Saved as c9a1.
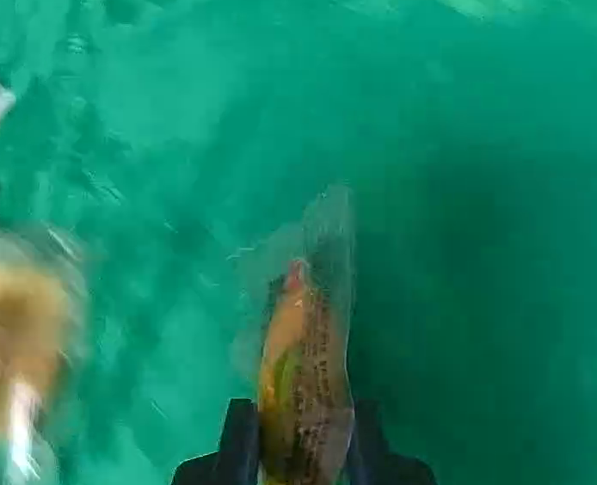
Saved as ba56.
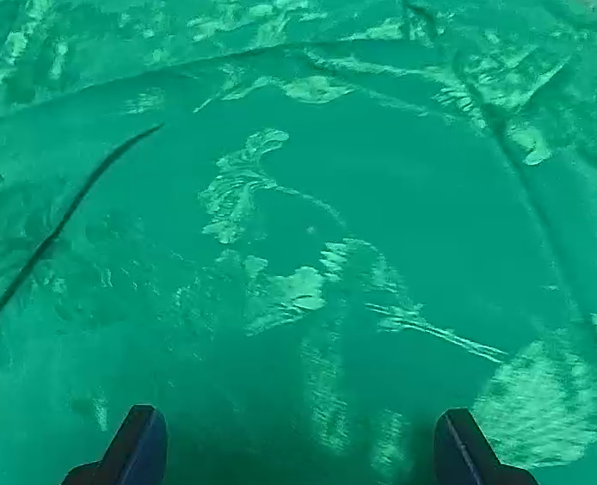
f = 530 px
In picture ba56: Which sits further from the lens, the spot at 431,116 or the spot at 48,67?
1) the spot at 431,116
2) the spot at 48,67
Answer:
2) the spot at 48,67
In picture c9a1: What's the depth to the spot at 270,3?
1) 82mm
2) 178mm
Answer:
2) 178mm
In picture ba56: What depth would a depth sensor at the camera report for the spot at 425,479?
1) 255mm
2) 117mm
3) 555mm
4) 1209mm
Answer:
2) 117mm
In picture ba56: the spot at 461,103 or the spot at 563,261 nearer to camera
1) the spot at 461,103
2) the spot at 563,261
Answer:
2) the spot at 563,261
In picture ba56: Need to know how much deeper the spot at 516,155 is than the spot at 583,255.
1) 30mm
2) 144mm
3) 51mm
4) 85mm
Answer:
1) 30mm
